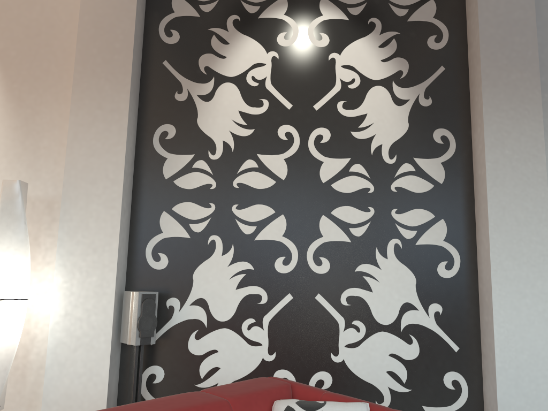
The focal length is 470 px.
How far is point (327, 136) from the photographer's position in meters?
3.39

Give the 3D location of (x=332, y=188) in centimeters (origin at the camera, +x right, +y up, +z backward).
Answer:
(41, 12, -333)

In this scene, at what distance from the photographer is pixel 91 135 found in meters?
3.20

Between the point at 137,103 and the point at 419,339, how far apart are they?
256 centimetres

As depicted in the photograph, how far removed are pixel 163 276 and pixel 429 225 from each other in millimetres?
1868

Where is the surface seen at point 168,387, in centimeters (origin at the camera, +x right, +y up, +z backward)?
(-70, -120, -313)

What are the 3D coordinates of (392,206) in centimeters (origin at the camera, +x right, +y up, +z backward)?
(83, -1, -331)

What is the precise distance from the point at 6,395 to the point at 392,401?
254 cm

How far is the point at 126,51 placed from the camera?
3.29 meters

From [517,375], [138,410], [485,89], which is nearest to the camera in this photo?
[138,410]

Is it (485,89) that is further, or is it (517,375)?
(485,89)

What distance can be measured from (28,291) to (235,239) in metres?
1.32

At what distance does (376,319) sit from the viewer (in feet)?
10.5

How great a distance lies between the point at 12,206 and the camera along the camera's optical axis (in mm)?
2900

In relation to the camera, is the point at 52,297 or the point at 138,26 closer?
the point at 52,297

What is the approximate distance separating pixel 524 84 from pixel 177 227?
2.57 m

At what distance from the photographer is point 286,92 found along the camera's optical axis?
3.45 m

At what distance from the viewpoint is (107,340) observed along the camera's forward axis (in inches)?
117

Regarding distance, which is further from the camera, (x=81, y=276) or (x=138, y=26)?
(x=138, y=26)

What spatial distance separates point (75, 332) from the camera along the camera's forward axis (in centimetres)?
299

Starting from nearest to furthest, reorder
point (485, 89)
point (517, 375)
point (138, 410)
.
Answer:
point (138, 410) < point (517, 375) < point (485, 89)

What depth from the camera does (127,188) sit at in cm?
323

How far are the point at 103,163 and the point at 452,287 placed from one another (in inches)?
98.2
